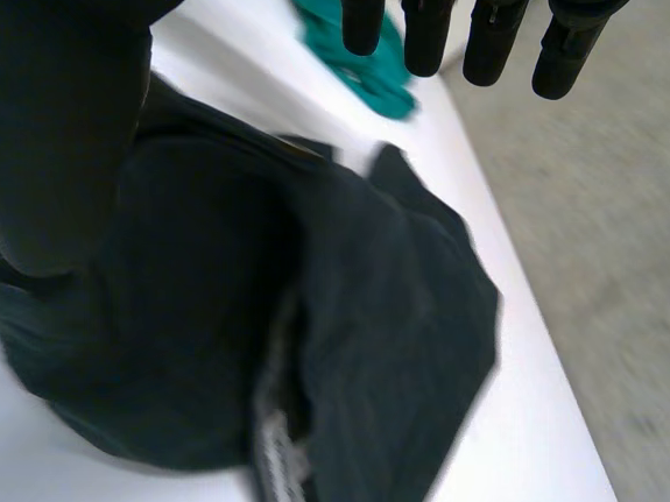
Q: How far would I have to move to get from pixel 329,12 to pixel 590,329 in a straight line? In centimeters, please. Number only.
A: 58.8
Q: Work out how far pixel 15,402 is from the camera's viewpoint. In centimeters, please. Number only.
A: 19.3
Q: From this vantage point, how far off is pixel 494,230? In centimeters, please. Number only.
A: 77.7
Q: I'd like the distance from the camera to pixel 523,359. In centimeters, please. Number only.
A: 60.0
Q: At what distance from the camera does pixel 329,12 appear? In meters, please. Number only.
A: 0.538
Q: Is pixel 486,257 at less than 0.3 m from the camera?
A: nope
